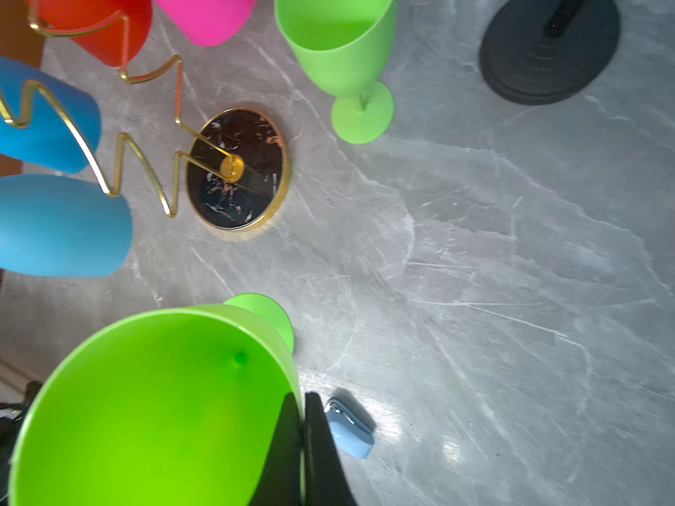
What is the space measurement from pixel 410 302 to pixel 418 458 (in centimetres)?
15.6

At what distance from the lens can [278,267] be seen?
14.35 inches

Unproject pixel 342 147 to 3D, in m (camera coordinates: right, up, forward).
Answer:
(0.004, 0.123, 0.352)

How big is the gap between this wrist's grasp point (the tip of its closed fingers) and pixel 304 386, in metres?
0.281

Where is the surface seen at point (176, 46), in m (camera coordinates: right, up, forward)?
(-0.255, 0.306, 0.409)

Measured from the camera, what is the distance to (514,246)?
314mm

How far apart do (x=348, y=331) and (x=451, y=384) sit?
0.118 meters

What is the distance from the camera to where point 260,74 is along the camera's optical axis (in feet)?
1.238

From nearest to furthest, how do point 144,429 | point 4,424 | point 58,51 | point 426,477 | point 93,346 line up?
1. point 93,346
2. point 144,429
3. point 426,477
4. point 4,424
5. point 58,51

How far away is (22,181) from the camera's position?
180 millimetres

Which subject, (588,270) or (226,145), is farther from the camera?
(226,145)

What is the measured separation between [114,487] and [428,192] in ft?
1.080

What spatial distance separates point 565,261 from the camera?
1.002 ft

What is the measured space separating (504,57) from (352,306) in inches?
11.42

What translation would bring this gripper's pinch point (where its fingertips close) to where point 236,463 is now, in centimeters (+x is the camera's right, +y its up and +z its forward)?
(-3.0, -3.7, 2.5)

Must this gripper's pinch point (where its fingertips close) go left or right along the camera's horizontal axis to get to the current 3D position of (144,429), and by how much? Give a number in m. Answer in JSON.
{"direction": "left", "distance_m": 0.065}

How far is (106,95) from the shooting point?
0.438 m

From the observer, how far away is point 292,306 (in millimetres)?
360

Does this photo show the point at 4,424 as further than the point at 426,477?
Yes

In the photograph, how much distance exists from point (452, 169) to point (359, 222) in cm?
11.3

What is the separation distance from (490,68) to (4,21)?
0.833 meters

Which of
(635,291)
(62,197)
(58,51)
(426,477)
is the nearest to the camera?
(62,197)

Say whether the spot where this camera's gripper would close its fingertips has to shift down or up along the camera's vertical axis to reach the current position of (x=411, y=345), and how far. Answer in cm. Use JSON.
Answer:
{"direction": "down", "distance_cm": 4.8}

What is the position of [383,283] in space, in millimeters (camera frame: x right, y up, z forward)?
(50, -32, 339)

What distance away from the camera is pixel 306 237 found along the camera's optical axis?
1.175ft

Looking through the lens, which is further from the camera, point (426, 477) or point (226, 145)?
point (226, 145)

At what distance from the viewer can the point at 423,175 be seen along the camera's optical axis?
0.332m
